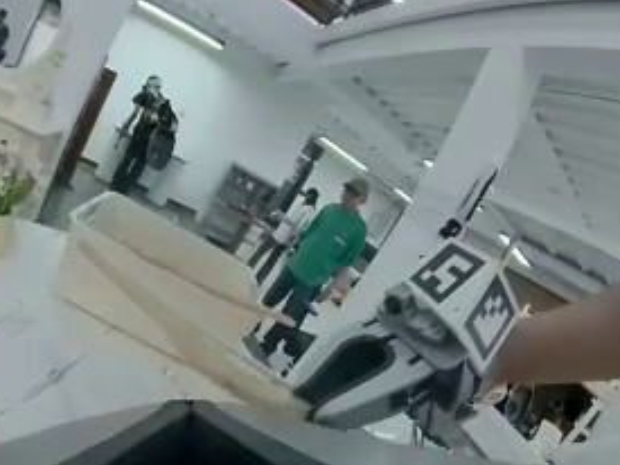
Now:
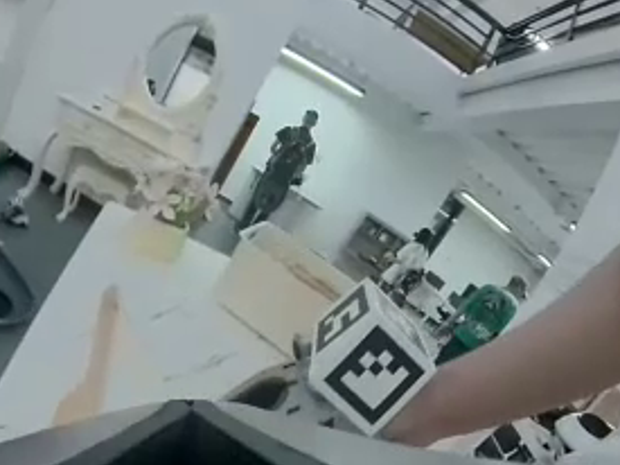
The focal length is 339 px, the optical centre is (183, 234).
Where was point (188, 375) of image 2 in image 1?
[18, 406]
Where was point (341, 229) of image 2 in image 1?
[209, 180]
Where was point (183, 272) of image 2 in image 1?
[18, 266]
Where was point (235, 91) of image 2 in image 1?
[86, 46]
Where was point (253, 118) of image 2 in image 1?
[110, 74]
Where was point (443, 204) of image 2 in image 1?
[303, 148]
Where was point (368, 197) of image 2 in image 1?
[232, 148]
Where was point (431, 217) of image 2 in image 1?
[294, 162]
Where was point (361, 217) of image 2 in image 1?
[228, 168]
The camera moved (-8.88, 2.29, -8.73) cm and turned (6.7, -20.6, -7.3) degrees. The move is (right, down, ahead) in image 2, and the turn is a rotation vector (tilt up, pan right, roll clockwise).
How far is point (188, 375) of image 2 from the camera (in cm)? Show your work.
Same point in image 1: (18, 406)
Lens distortion: too large to triangulate
Estimated depth ~ 46.0 cm
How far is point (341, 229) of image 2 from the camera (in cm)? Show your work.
Same point in image 1: (209, 180)
Lens distortion: too large to triangulate
Estimated depth ~ 452.8 cm
